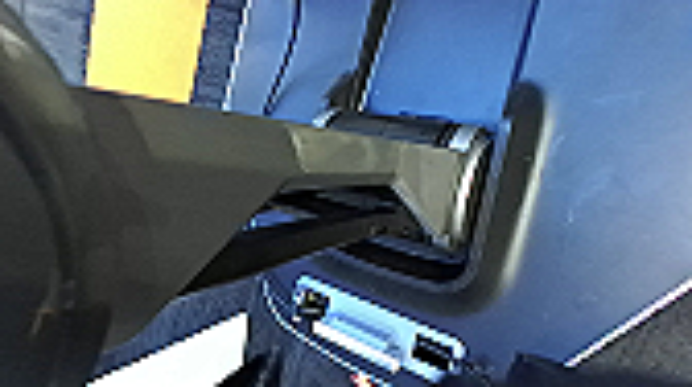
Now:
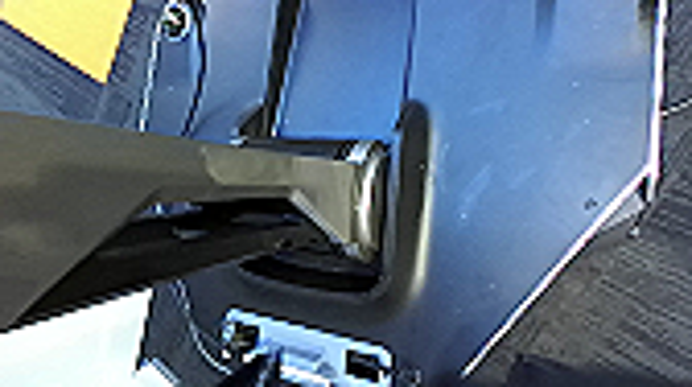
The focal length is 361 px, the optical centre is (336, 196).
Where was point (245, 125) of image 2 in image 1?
[335, 96]
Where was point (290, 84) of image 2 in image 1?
[384, 52]
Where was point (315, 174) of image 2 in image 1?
[418, 163]
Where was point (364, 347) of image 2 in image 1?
[437, 336]
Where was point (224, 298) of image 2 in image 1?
[298, 264]
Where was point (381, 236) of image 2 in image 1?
[471, 229]
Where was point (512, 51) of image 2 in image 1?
[665, 32]
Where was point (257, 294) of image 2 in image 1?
[332, 266]
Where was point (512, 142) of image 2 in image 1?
[645, 141]
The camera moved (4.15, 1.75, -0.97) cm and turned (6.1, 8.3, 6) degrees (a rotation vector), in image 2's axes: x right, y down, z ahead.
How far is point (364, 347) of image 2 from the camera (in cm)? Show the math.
In image 1: (437, 336)
Lens distortion: small
Without the rotation = (437, 336) rotated by (-6.1, -8.3, -6) degrees = (402, 368)
Disparity in x = 402 - 364 = 38 px
Pixels from centre = 402 - 336 = 66 px
Depth = (focal length · move right - pixels from centre · move ahead) / disparity = (361 · 4.15 - 66 · (-0.97)) / 38 = (1498.15 - (-64.02)) / 38 = 1562.17 / 38 = 41.1 cm
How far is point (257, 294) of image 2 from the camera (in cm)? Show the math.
In image 1: (332, 266)
Lens distortion: small
Without the rotation = (332, 266) rotated by (-6.1, -8.3, -6) degrees = (288, 311)
Disparity in x = 288 - 257 = 31 px
Pixels from centre = 288 - 336 = -48 px
Depth = (focal length · move right - pixels from centre · move ahead) / disparity = (361 · 4.15 - (-48) · (-0.97)) / 31 = (1498.15 - 46.56) / 31 = 1451.59 / 31 = 46.8 cm
